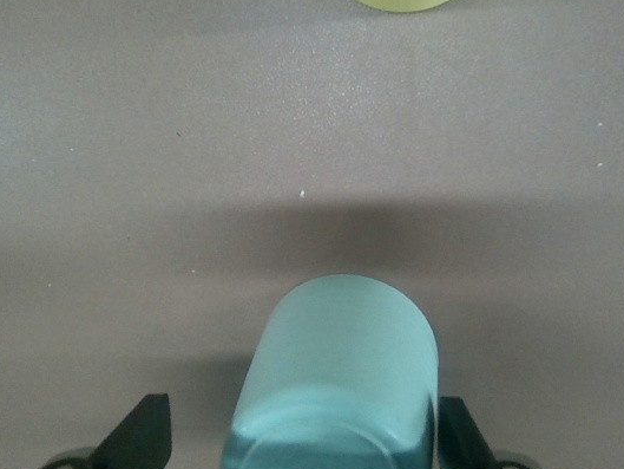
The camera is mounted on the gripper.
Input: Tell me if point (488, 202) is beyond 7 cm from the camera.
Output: Yes.
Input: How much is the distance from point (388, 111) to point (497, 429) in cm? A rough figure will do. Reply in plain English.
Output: From point (388, 111) to point (497, 429) it is 14 cm.
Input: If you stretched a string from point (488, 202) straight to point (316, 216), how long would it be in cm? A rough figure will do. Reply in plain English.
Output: The Euclidean distance from point (488, 202) to point (316, 216) measures 7 cm.
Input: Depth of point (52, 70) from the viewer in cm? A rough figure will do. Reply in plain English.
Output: The depth of point (52, 70) is 20 cm.
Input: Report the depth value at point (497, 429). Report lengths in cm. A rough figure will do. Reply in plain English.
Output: From the viewpoint of this photo, point (497, 429) is 19 cm away.
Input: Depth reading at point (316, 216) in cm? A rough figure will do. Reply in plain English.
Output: Point (316, 216) appears at a camera distance of 19 cm.
